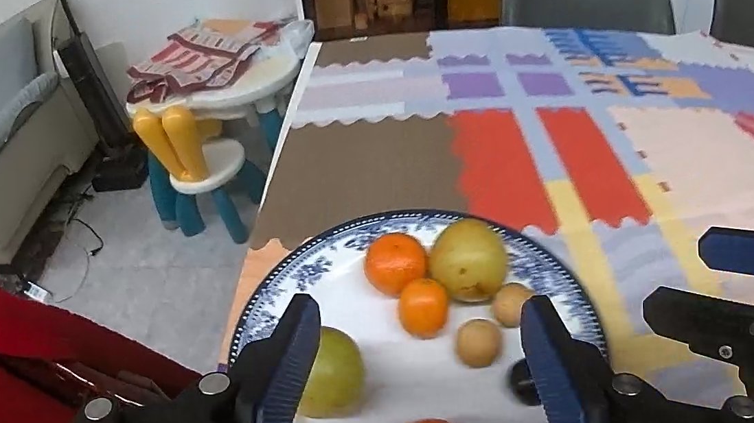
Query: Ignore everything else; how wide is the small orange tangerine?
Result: I'd estimate 2.9 centimeters.
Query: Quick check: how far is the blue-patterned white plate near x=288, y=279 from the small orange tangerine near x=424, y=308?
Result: 9.4 centimeters or so.
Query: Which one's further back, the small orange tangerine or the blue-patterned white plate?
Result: The blue-patterned white plate is more distant.
